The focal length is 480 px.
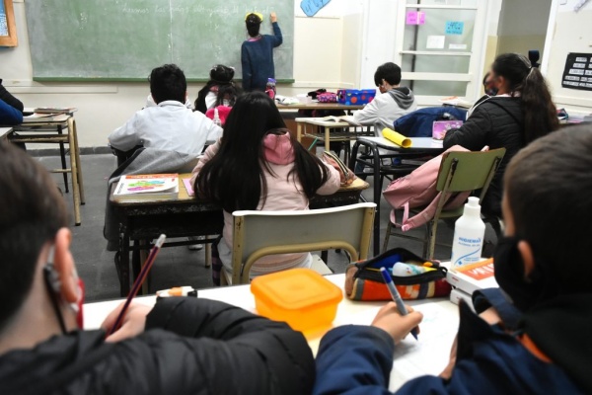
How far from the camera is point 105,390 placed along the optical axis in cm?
48

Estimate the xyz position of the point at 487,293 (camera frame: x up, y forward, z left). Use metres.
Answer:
(-0.18, 0.88, -0.35)

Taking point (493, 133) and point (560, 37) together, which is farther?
point (560, 37)

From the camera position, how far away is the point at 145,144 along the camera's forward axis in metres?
2.64

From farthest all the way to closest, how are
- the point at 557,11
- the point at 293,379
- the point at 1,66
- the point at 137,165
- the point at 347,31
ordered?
the point at 347,31 > the point at 1,66 > the point at 557,11 > the point at 137,165 > the point at 293,379

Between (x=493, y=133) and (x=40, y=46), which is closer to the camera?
(x=493, y=133)

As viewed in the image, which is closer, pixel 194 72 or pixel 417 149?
pixel 417 149

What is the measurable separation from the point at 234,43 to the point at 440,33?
262 centimetres

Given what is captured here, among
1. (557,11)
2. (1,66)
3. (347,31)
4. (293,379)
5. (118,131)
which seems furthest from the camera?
(347,31)

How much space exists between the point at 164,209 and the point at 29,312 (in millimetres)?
1405

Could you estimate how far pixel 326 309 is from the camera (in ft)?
3.19

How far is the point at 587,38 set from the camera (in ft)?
13.8

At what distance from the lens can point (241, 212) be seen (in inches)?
56.6

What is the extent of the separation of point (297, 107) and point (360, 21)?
6.52 feet

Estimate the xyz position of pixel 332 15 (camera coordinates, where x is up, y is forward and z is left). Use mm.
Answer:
(2516, 6609, -498)

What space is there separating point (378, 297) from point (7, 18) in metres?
5.90

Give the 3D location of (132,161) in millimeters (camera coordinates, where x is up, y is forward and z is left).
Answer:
(170, 2262, 772)

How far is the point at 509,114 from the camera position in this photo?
2625mm

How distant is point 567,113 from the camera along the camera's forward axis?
420 centimetres

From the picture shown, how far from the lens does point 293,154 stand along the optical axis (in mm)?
1841

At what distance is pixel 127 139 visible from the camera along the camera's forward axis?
105 inches

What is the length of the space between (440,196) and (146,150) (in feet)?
4.90

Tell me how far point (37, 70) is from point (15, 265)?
606 centimetres
